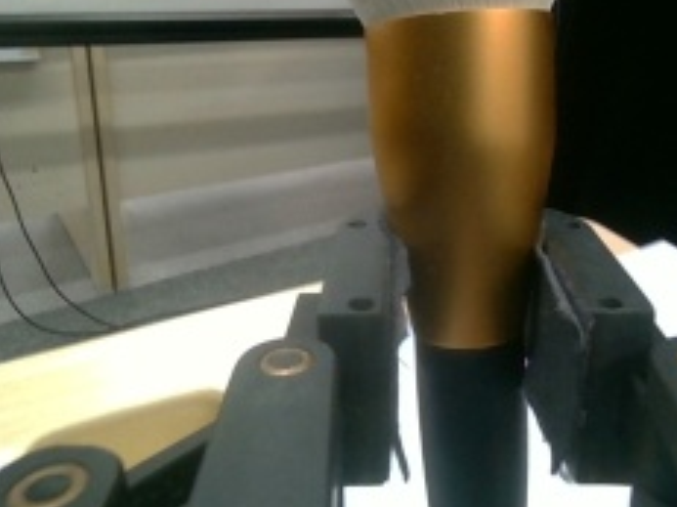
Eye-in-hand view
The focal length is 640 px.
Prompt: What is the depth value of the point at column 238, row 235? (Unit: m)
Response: 1.768 metres

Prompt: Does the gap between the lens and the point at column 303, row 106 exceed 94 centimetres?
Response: Yes

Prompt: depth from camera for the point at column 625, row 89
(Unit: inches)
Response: 54.5 inches

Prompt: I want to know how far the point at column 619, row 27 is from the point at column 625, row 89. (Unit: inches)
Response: 5.4 inches

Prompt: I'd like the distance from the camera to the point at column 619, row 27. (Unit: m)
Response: 1.352 metres

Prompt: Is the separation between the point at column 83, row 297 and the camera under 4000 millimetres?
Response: Yes

